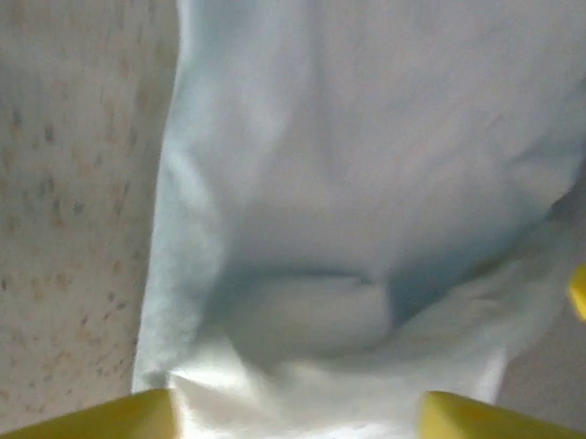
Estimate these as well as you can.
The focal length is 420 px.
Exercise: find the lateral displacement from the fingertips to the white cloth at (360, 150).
2.4 cm to the right

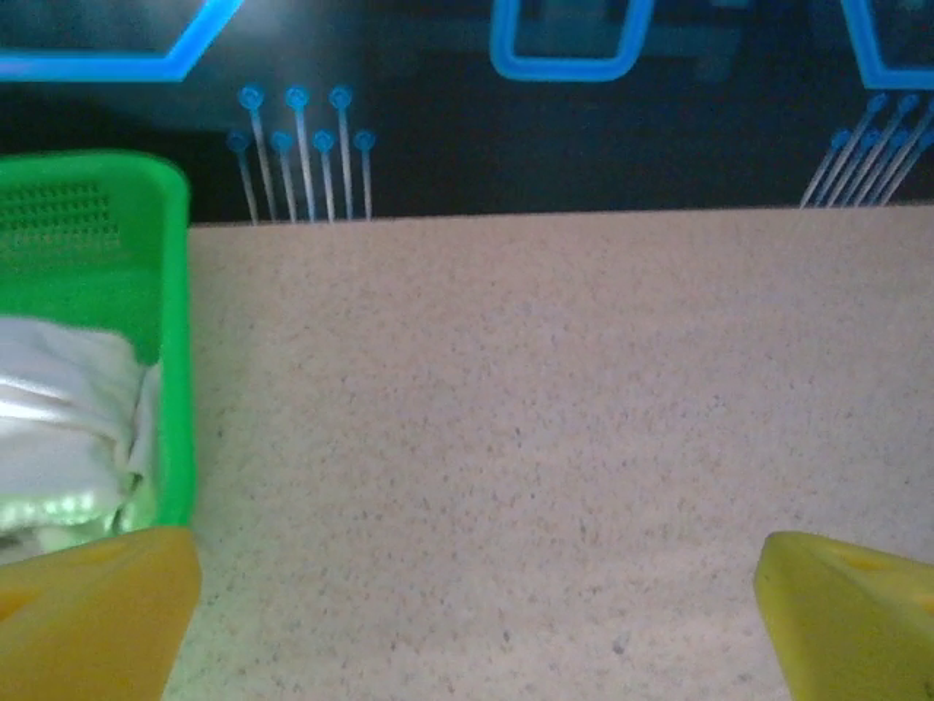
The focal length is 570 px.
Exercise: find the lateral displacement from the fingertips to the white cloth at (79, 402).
21.3 cm to the left

